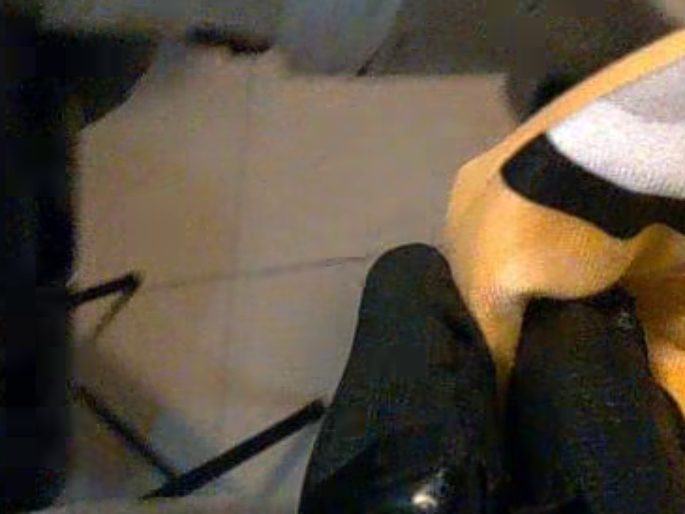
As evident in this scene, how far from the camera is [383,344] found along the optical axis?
0.071 metres

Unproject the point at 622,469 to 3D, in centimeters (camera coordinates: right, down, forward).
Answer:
(2.2, 1.7, 5.9)

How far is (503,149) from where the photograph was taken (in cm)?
7.2

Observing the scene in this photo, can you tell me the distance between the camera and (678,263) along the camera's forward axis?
7.4 cm

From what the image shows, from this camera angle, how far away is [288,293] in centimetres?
91.4

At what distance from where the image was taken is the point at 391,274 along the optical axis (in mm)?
81

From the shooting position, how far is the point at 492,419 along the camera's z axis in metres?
0.065

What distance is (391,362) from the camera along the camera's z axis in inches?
2.71

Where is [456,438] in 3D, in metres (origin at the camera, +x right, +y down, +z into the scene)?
(0.009, 0.015, 0.061)

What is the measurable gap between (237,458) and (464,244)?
80.2 centimetres

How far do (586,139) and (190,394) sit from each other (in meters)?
0.974

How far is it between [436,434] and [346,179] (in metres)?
0.835

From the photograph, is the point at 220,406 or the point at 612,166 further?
the point at 220,406

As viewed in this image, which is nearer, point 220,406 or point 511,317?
point 511,317

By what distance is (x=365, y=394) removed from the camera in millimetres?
68

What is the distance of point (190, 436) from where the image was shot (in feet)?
3.230

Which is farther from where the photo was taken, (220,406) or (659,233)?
(220,406)

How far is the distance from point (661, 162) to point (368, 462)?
36 mm

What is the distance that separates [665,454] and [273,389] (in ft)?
2.828

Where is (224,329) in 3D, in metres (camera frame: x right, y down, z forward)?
(-0.143, 0.089, 0.973)
